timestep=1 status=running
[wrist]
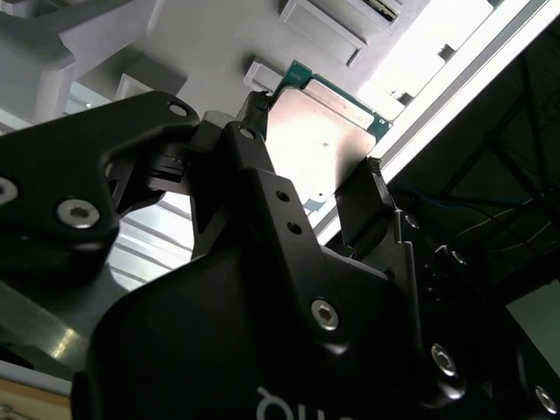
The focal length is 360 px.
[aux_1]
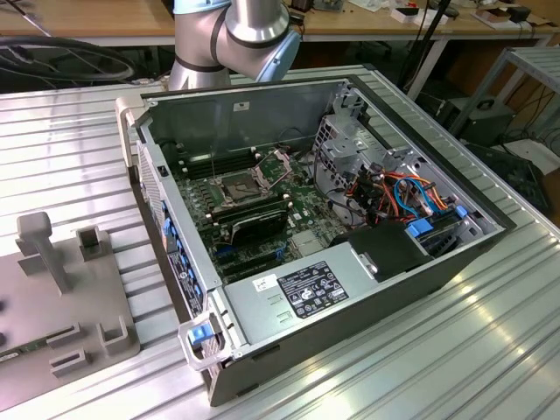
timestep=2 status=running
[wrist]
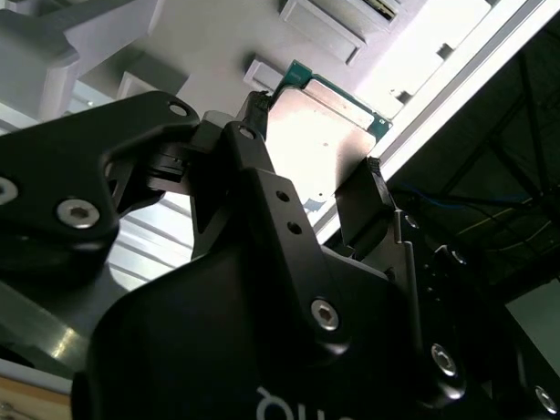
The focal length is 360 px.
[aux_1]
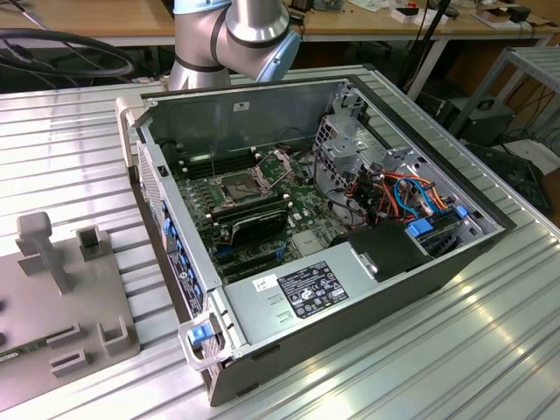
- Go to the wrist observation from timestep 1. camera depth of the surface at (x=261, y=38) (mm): 238
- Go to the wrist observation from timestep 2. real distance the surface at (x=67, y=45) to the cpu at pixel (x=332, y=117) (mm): 99
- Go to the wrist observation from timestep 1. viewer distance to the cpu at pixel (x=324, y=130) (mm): 143
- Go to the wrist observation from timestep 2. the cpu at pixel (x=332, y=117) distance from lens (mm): 139
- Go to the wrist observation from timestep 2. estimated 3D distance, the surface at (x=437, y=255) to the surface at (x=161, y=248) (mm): 313
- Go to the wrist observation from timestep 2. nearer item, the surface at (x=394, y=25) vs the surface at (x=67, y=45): surface at (x=67, y=45)
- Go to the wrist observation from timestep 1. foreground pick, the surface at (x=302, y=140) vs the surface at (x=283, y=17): surface at (x=302, y=140)
